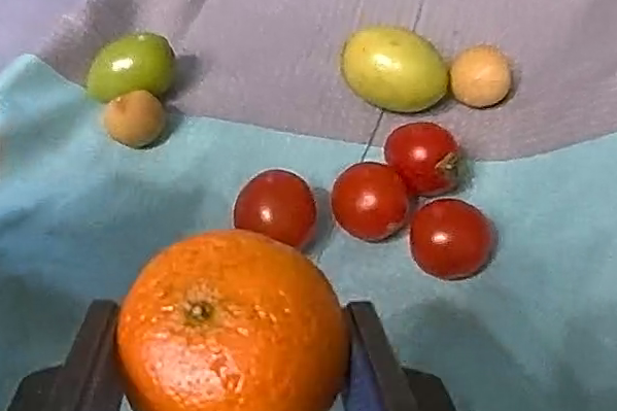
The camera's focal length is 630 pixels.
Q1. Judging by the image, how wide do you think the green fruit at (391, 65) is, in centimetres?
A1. 4.4 centimetres

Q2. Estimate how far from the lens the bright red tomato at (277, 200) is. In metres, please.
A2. 0.221 metres

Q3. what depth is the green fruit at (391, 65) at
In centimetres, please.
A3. 24.9 centimetres

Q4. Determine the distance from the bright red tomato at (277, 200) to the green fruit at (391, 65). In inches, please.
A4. 3.0 inches

